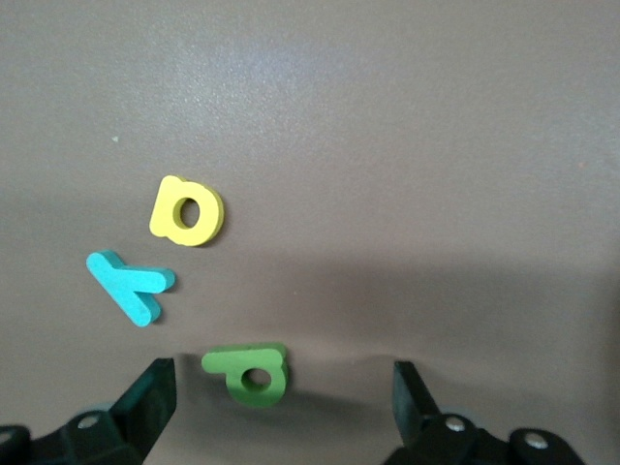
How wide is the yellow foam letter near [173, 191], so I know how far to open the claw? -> 26 mm
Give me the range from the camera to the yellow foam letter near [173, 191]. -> 141 mm
